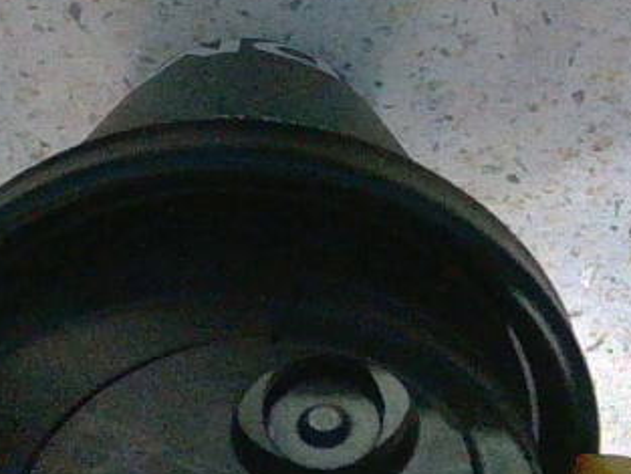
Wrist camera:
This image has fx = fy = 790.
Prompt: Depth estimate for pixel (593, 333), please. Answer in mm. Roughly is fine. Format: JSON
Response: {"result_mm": 225}

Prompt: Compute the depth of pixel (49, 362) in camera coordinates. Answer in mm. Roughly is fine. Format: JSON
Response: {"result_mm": 73}

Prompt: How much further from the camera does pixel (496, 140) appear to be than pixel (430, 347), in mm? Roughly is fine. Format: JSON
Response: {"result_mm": 121}

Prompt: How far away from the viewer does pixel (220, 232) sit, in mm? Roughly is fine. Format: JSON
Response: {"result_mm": 77}

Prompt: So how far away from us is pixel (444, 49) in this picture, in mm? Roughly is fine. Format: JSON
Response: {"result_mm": 186}

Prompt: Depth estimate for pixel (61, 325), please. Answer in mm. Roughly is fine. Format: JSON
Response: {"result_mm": 72}

